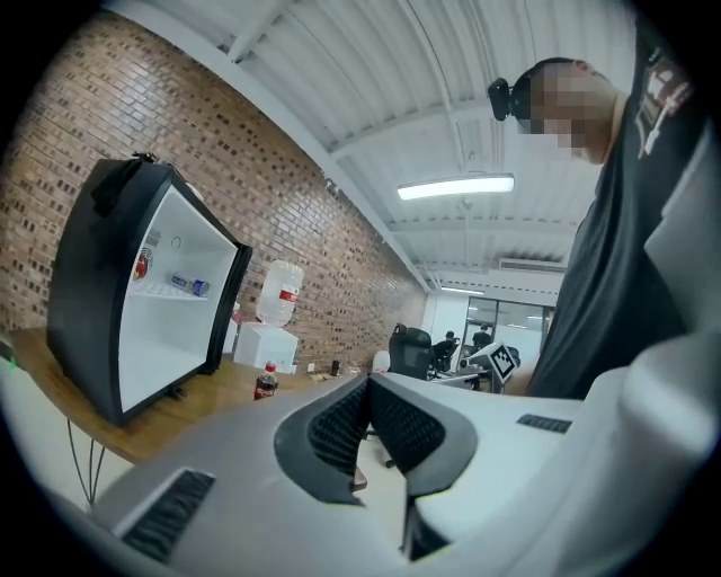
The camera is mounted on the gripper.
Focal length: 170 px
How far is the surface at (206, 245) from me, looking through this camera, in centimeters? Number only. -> 48.2
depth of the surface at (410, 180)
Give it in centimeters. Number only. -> 199.6
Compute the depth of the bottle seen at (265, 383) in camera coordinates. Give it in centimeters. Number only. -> 40.1
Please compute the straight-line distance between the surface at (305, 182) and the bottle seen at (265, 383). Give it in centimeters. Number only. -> 175.4
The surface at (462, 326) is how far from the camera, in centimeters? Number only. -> 399.9
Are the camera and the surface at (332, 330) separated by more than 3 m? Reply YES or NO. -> NO
